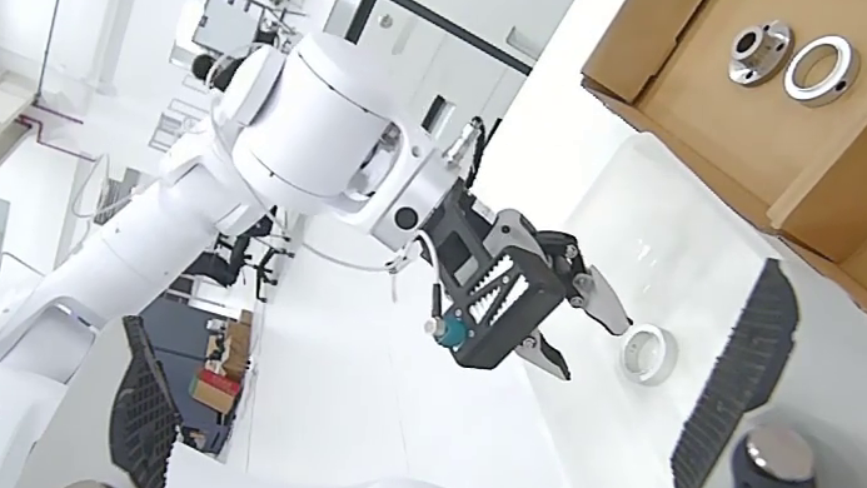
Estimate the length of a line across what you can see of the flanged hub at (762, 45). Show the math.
Physical size ≈ 4.9 cm
Opposite edges: (756, 83), (766, 23)
Size in the image = √((766 − 756)² + (83 − 23)²) = 61 px
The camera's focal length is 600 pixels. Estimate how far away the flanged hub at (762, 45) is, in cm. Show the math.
Distance = focal length × physical size / size in the image = 600 × 4.9 / 61 = 48.2 cm
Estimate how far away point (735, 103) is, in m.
0.501
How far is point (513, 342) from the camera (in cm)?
32.6
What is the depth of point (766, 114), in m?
0.468
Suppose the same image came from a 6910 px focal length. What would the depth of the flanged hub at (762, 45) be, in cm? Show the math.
Distance = focal length × physical size / size in the image = 6910 × 4.9 / 61 = 555.1 cm
